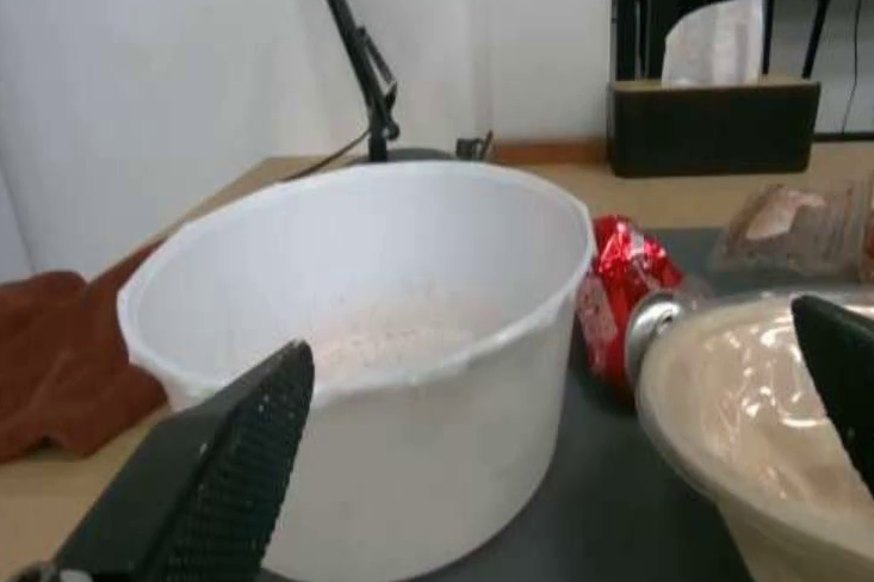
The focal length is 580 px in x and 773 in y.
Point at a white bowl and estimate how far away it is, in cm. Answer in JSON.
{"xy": [363, 352], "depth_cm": 38.0}
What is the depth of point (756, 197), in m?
0.574
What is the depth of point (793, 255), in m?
0.443
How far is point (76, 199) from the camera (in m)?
0.887
